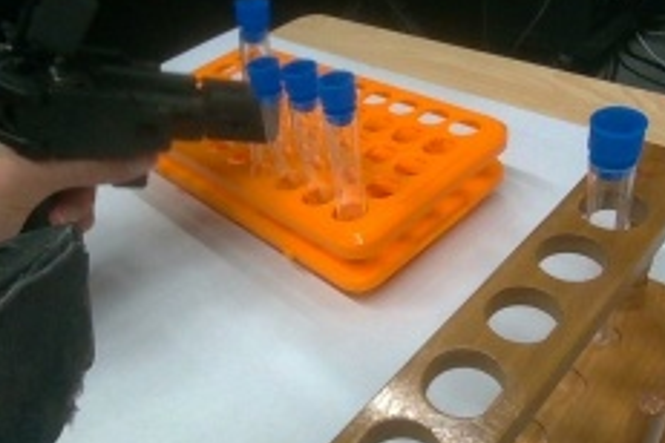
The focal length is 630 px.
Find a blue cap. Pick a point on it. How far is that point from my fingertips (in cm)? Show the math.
Where the fingertips would meet: pixel (379, 248), depth ~ 11.2 cm
Blue cap: pixel (617, 122), depth ~ 18.9 cm
Ahead = object depth - fingertip depth = 18.9 - 11.2 = 7.7 cm
Right of the fingertips ~ 7.8 cm
Down from the fingertips ~ -3.4 cm
Distance = sqrt(ahead**2 + right**2 + down**2) = sqrt(7.7**2 + 7.8**2 + (-3.4)**2) = 11.5 cm
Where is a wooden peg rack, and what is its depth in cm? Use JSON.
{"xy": [597, 407], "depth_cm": 23.6}
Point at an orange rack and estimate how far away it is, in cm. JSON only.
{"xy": [430, 142], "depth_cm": 34.0}
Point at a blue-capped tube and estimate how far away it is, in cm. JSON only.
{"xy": [338, 81], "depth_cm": 25.8}
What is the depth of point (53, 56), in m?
0.28
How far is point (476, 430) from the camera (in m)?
0.16
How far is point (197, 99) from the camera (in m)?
0.30
